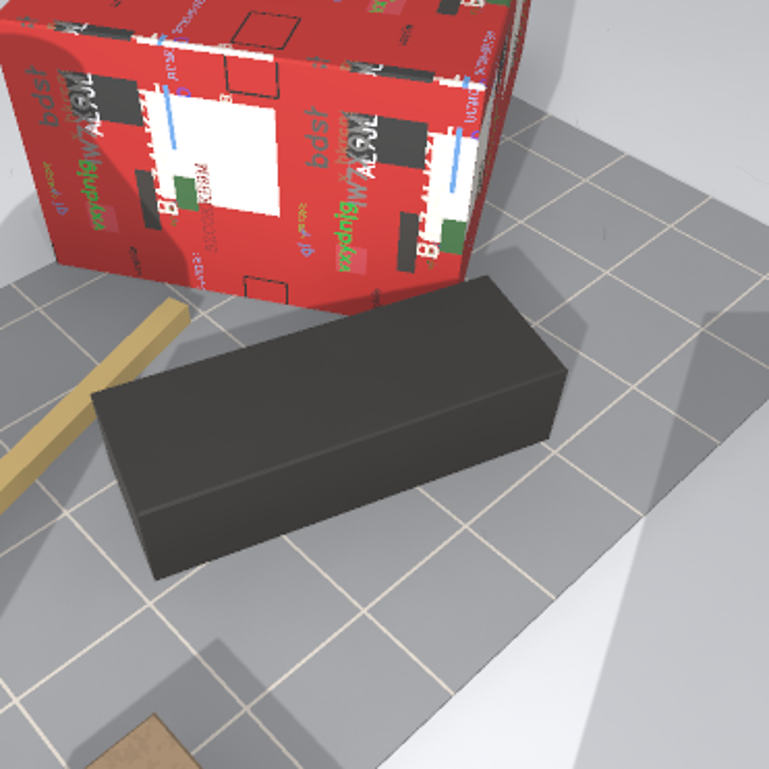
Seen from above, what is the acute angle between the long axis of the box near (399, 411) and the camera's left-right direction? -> 26 degrees
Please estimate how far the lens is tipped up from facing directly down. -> 44 degrees
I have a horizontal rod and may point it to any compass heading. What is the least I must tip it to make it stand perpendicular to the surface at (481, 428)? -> 0 degrees
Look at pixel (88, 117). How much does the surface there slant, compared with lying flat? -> 90 degrees
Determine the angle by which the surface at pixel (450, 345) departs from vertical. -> 90 degrees
